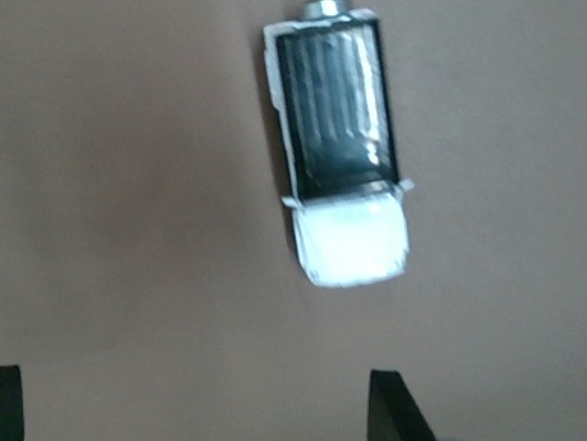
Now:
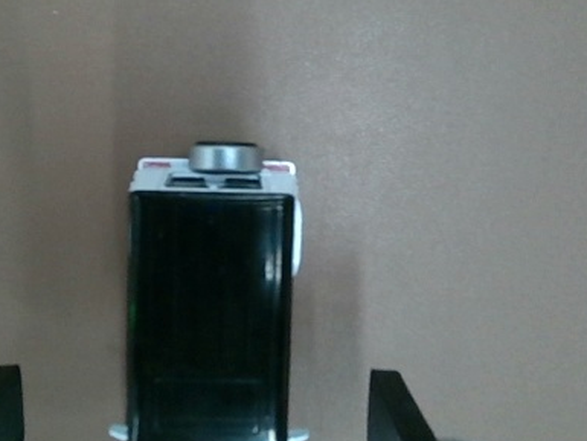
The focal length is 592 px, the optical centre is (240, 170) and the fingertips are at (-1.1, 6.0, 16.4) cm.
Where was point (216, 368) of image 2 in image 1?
[348, 138]
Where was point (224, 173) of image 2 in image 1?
[326, 18]
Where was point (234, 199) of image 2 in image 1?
[337, 27]
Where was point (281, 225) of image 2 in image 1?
[372, 38]
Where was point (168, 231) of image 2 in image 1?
[302, 56]
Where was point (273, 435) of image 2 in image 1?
[388, 177]
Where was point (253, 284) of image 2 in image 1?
[360, 81]
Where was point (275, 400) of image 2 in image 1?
[387, 154]
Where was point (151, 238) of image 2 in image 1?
[293, 64]
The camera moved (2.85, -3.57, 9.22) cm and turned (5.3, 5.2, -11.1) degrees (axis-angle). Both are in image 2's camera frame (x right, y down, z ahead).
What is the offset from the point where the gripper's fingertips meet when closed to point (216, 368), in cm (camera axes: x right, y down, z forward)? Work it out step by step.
In image 1: (348, 138)
Lens distortion: small
Without the rotation = (348, 138) rotated by (-5.3, -5.2, 11.1) degrees = (292, 209)
Shift in y = 209 - 368 = -159 px
Pixels from centre = 209 - 170 = 39 px
Depth = (focal length · move down - pixels from centre · move ahead) / shift = (592 · (-3.57) - 39 · 9.22) / (-159) = (-2113.44 - 359.58) / (-159) = -2473.02 / (-159) = 15.6 cm
Right of the camera = (x - centre x) · depth / focal length = (216 - 240) · 15.6 / 592 = -0.6 cm
Down from the camera = (y - centre y) · depth / focal length = (368 - 170) · 15.6 / 592 = 5.2 cm
From the fingertips = (right, down, depth) - fingertips = (-0.6, 5.2, 15.6) - (-1.1, 6.0, 16.4) = (0.5, -0.8, -0.8) cm
If I closed now, would that point be between the fingertips? yes
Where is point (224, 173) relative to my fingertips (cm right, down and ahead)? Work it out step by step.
In image 1: (326, 18)
Lens distortion: small
Without the rotation = (326, 18) rotated by (-5.3, -5.2, 11.1) degrees = (293, 90)
Shift in y = 90 - 173 = -83 px
Pixels from centre = 90 - 170 = -80 px
Depth = (focal length · move down - pixels from centre · move ahead) / shift = (592 · (-3.57) - (-80) · 9.22) / (-83) = (-2113.44 - (-737.6)) / (-83) = -1375.84 / (-83) = 16.6 cm
Right of the camera = (x - centre x) · depth / focal length = (224 - 240) · 16.6 / 592 = -0.4 cm
Down from the camera = (y - centre y) · depth / focal length = (173 - 170) · 16.6 / 592 = 0.1 cm
From the fingertips = (right, down, depth) - fingertips = (-0.4, 0.1, 16.6) - (-1.1, 6.0, 16.4) = (0.7, -5.9, 0.2) cm
If I closed now, would that point be between the fingertips? no
